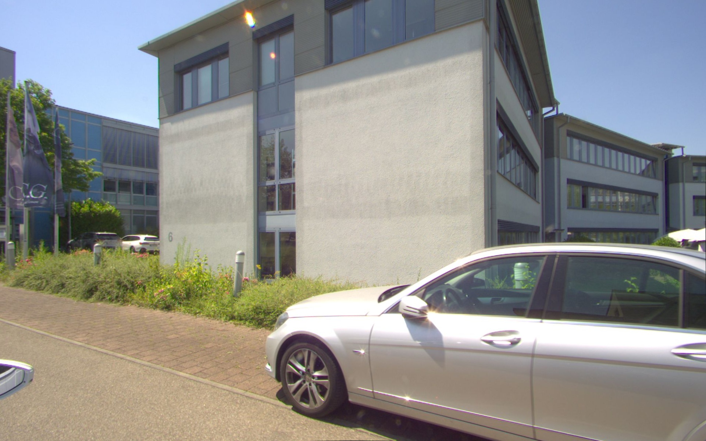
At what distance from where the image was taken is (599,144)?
2746 cm

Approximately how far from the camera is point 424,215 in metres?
9.16

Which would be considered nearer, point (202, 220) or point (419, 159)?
point (419, 159)

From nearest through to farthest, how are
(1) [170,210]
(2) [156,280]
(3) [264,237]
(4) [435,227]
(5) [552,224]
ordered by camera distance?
1. (2) [156,280]
2. (4) [435,227]
3. (3) [264,237]
4. (1) [170,210]
5. (5) [552,224]

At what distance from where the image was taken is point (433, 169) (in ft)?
29.5

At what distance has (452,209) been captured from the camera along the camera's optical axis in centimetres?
878

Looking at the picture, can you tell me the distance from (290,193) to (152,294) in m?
6.18

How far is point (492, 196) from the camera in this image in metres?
8.70

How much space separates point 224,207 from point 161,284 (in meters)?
5.70

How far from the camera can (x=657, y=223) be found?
3345cm

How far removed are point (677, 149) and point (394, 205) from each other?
41.6 metres

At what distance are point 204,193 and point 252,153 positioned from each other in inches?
115

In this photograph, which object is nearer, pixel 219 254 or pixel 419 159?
pixel 419 159

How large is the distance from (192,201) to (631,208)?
34.1m

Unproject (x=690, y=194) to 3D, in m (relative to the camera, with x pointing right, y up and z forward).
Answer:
(33.49, 3.08, 35.94)

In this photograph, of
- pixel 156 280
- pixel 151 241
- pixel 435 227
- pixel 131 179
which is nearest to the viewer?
pixel 156 280

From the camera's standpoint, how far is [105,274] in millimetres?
8297

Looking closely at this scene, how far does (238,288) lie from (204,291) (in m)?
0.74

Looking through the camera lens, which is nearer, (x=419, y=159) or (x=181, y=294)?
(x=181, y=294)

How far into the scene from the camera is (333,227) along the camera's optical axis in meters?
10.7

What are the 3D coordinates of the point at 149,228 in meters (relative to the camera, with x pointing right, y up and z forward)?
(-18.60, -0.10, 32.91)

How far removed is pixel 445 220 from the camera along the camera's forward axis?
8882 millimetres

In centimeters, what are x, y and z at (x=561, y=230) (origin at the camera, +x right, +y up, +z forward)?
(1340, -18, 2322)
